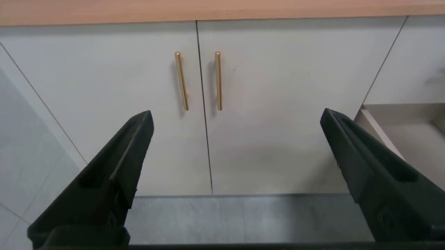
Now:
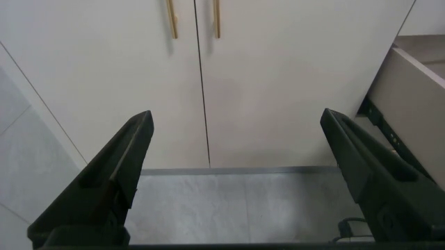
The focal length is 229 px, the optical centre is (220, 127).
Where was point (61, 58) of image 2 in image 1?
[93, 120]
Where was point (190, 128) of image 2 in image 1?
[196, 166]
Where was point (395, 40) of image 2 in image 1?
[363, 104]
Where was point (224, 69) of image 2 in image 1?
[225, 126]
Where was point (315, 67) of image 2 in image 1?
[299, 124]
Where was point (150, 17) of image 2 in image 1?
[166, 93]
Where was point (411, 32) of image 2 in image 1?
[375, 101]
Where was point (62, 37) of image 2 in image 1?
[95, 106]
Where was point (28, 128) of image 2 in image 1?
[63, 170]
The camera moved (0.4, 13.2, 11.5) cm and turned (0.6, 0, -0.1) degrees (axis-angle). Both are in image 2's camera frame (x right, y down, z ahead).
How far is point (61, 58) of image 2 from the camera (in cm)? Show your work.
Same point in image 1: (93, 120)
Lens distortion: small
Corrected for the turn = (93, 120) rotated by (-0.6, 0, 0.1) degrees = (93, 122)
Disparity in y = 122 - 58 = 64 px
Pixels from centre = 122 - 127 = -5 px
Depth = (focal length * move down - pixels from centre * move ahead) / disparity = (229 * 13.2 - (-5) * 11.5) / 64 = (3022.8 - (-57.5)) / 64 = 3080.3 / 64 = 48.1 cm
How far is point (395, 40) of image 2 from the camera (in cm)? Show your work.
Same point in image 1: (363, 104)
Lens distortion: small
Corrected for the turn = (363, 104) rotated by (-0.6, 0, 0.1) degrees = (363, 107)
Disparity in y = 107 - 40 = 67 px
Pixels from centre = 107 - 127 = -20 px
Depth = (focal length * move down - pixels from centre * move ahead) / disparity = (229 * 13.2 - (-20) * 11.5) / 67 = (3022.8 - (-230)) / 67 = 3252.8 / 67 = 48.5 cm
